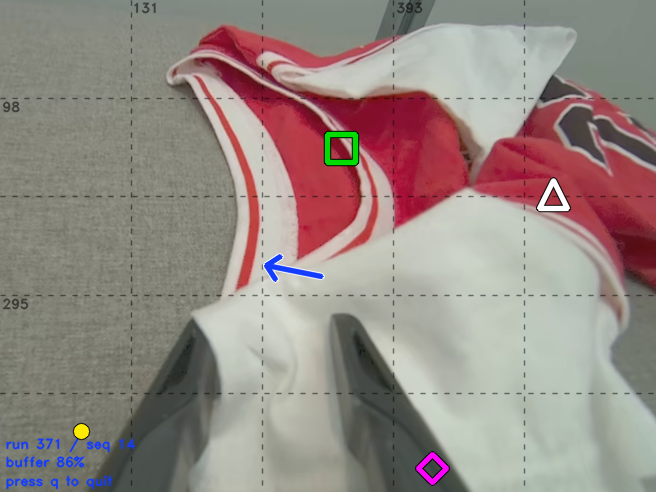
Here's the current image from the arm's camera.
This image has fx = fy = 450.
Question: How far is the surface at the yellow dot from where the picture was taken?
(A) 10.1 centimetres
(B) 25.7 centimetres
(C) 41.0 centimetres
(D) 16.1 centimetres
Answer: A

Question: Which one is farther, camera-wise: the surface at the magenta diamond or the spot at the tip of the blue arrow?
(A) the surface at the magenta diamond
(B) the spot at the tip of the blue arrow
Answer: B

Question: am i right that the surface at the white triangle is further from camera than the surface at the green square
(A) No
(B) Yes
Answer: A

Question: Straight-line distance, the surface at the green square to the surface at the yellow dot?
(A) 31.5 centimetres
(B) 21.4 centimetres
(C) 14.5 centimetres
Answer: C

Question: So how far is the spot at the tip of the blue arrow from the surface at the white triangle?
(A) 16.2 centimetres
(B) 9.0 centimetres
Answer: B

